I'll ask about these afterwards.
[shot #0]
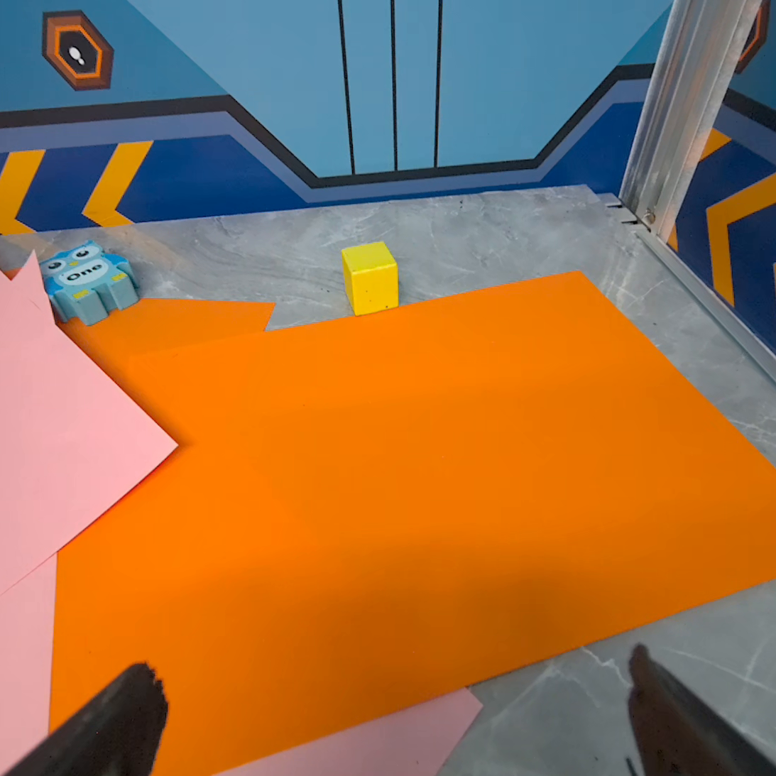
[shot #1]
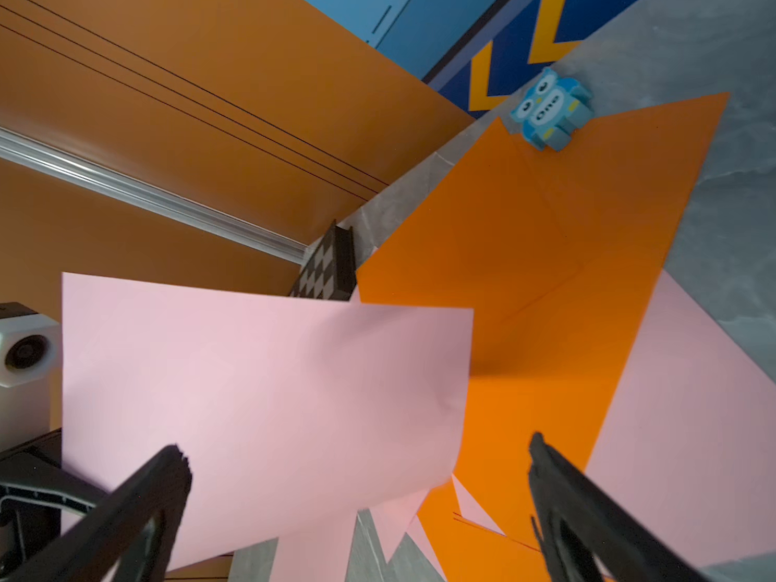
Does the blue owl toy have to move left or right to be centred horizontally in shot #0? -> right
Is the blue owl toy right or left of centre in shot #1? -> right
